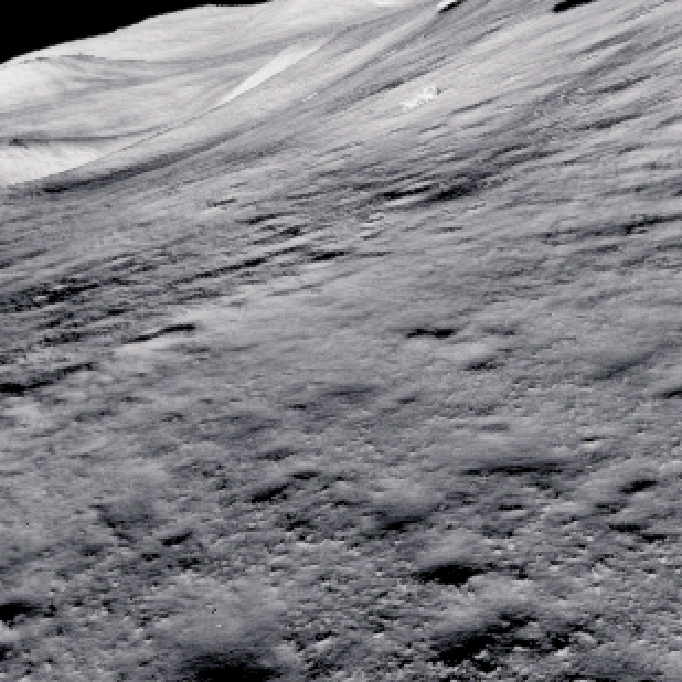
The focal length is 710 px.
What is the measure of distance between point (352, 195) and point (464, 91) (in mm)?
11800

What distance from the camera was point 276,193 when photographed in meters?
30.0

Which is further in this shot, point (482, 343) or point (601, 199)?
point (601, 199)

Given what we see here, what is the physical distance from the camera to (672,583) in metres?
6.40

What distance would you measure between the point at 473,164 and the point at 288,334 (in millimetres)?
11103

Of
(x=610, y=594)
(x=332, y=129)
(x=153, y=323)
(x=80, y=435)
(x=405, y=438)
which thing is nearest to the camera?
(x=610, y=594)

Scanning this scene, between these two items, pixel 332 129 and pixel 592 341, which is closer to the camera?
pixel 592 341

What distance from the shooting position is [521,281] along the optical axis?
1416 centimetres

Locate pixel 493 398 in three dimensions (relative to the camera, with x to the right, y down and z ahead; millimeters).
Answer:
(2266, 861, 10458)

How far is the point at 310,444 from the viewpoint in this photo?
10.8 meters

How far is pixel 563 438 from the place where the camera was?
9.02 meters

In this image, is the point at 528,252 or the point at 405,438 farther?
the point at 528,252

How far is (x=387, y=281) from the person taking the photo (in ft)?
54.6

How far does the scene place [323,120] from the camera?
42.4 meters

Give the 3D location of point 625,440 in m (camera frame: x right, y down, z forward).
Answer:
(3.48, 1.22, 8.58)

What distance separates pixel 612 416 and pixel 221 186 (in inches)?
1182

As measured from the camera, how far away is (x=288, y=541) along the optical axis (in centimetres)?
872

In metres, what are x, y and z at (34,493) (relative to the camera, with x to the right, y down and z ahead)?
(-5.24, 2.61, 12.02)

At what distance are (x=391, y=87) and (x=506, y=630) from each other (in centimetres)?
4000

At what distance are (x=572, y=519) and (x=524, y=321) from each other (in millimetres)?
5477

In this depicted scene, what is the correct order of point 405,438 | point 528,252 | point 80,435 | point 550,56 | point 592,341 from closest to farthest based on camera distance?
point 405,438, point 592,341, point 80,435, point 528,252, point 550,56

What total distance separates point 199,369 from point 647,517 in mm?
10090

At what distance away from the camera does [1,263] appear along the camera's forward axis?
3583cm
